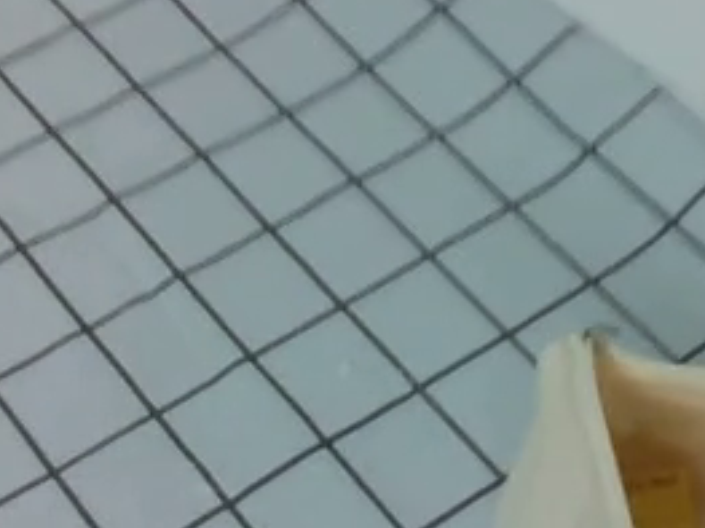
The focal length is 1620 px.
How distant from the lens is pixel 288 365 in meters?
0.613

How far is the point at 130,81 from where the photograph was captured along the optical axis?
0.721m

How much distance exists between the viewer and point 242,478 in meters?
0.584

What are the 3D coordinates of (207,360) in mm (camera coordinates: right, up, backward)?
(-55, -37, -621)

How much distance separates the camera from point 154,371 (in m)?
0.619

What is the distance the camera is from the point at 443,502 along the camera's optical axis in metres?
0.566

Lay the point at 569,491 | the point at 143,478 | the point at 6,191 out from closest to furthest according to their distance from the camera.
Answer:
the point at 569,491, the point at 143,478, the point at 6,191

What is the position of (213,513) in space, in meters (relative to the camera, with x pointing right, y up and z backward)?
(-0.049, -0.088, -0.577)

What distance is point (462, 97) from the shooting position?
0.692 m

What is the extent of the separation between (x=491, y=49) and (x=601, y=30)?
50 millimetres

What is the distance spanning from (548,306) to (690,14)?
0.123 metres

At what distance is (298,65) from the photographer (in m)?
0.716

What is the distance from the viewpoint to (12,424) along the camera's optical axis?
0.610 m

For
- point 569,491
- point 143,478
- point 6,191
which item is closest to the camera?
point 569,491

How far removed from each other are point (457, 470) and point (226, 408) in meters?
0.091

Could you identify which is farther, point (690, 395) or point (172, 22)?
point (172, 22)

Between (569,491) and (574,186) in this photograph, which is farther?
(574,186)

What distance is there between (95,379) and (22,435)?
0.112ft

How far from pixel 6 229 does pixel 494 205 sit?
19.7cm

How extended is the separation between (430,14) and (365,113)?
6.4 cm

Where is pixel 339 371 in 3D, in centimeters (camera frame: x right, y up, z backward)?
(-0.5, -4.0, -60.9)

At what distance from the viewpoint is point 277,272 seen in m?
0.643
